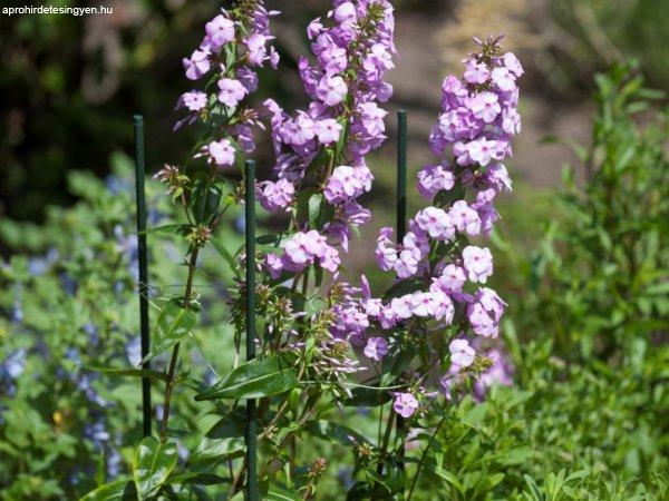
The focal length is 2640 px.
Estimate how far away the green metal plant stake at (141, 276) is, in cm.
230.5
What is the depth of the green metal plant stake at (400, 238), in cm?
228.1
